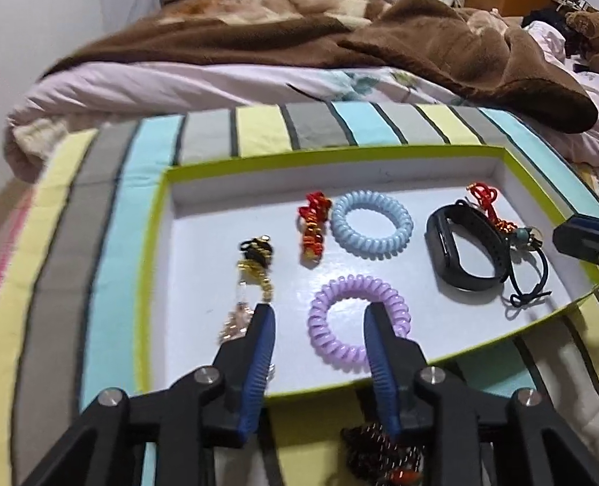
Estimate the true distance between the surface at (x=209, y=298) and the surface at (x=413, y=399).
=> Around 136 mm
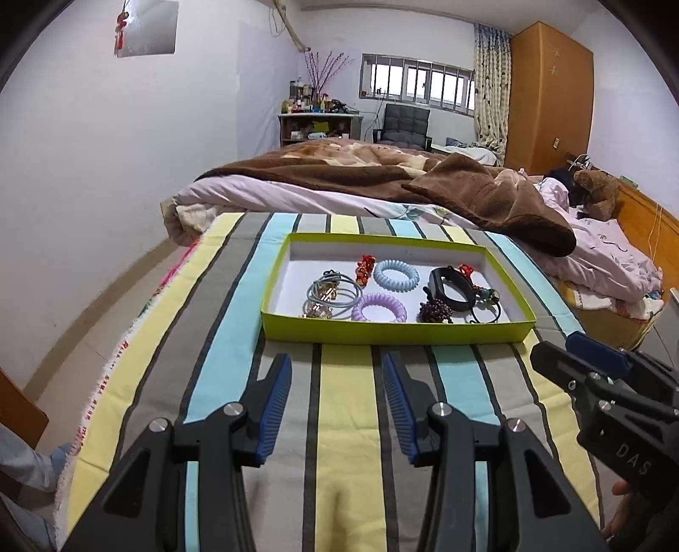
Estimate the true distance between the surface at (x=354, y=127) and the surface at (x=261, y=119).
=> Around 908 mm
